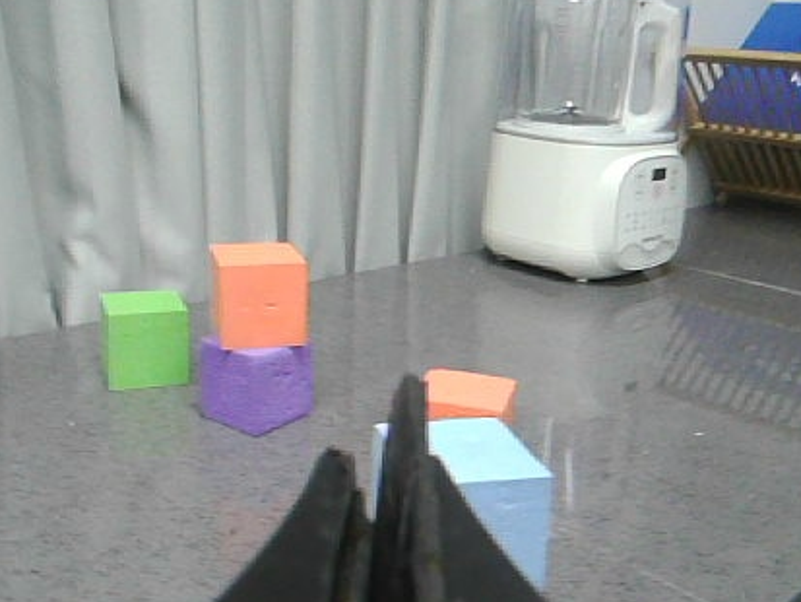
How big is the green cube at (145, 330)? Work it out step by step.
Actual size: about 7.5 cm
Endpoints: (144, 292), (148, 387)
Size in pixels = sqrt((148 - 144)^2 + (387 - 292)^2) = 95 px
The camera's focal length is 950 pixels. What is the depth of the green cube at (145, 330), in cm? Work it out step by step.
Depth = focal length * actual size / size in pixels = 950 * 7.5 / 95 = 75.0 cm
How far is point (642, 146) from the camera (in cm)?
109.3
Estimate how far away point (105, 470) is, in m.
0.611
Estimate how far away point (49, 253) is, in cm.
86.5
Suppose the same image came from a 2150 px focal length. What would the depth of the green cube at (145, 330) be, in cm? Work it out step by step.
Depth = focal length * actual size / size in pixels = 2150 * 7.5 / 95 = 169.7 cm
